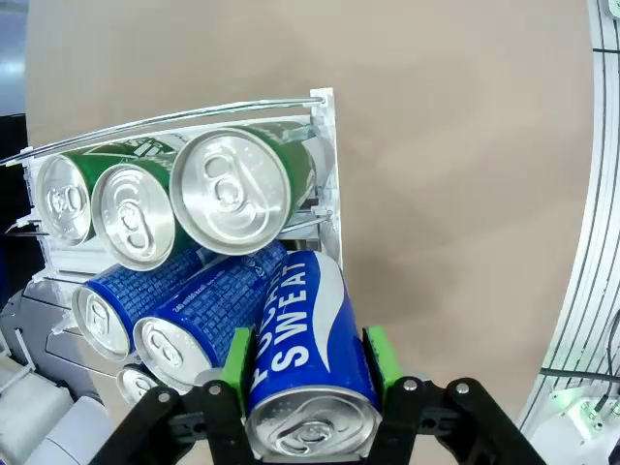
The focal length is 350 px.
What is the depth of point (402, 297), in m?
0.294
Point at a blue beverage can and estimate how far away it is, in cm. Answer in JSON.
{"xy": [309, 387], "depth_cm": 10.2}
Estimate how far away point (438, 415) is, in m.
0.093
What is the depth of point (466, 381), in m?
0.101
